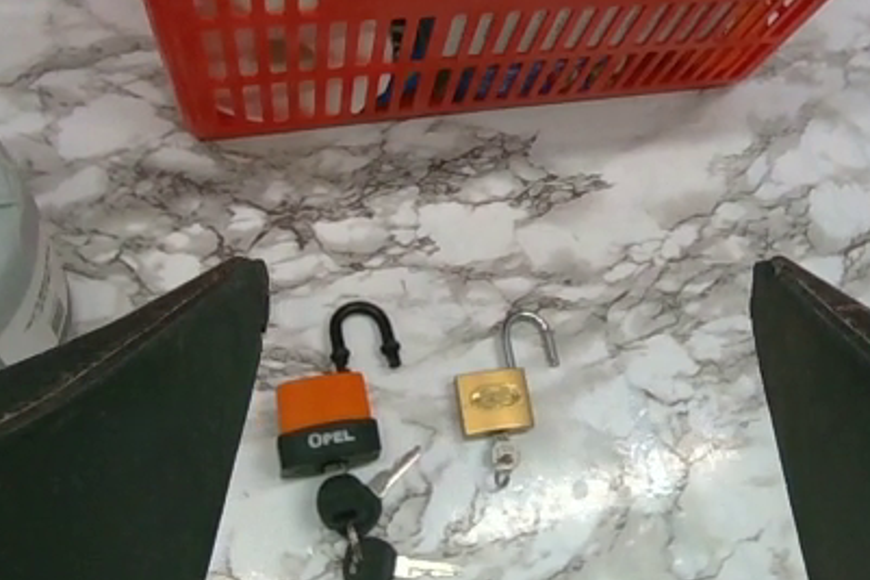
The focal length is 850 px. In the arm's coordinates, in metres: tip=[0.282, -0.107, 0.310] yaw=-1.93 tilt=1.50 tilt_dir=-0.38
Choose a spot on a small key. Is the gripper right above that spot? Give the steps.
Small key: pixel (372, 561)
Going straight down, the gripper lands at: (355, 578)
Gap right in the picture ~ 0.006 m
Gap up in the picture ~ 0.007 m
Picture right, in the arm's axes = (cos(yaw), sin(yaw)) = (cos(-1.93), sin(-1.93)) = (-0.352, -0.936)
Picture up, in the arm's axes = (-sin(yaw), cos(yaw)) = (0.936, -0.352)
Move = gap right * picture right + gap up * picture up = 0.006 * (-0.352, -0.936) + 0.007 * (0.936, -0.352) = (0.004, -0.008) m
Target = tip + move = (0.282, -0.107) + (0.004, -0.008) = (0.286, -0.115) m
Distance to move = sqrt(0.004**2 + (-0.008)**2) = 0.009 m
Lined up (within 0.02 m)? 0.009 < 0.02, so yes
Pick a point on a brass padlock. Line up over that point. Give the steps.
Brass padlock: pixel (497, 407)
Going straight down, the gripper lands at: (355, 578)
Gap right in the picture ~ 0.060 m
Gap up in the picture ~ 0.081 m
Picture right, in the arm's axes = (cos(yaw), sin(yaw)) = (cos(-1.93), sin(-1.93)) = (-0.352, -0.936)
Picture up, in the arm's axes = (-sin(yaw), cos(yaw)) = (0.936, -0.352)
Move = gap right * picture right + gap up * picture up = 0.060 * (-0.352, -0.936) + 0.081 * (0.936, -0.352) = (0.055, -0.085) m
Target = tip + move = (0.282, -0.107) + (0.055, -0.085) = (0.337, -0.192) m
Distance to move = sqrt(0.055**2 + (-0.085)**2) = 0.101 m
Lined up before moving (within 0.02 m)? 0.101 >= 0.02, so no
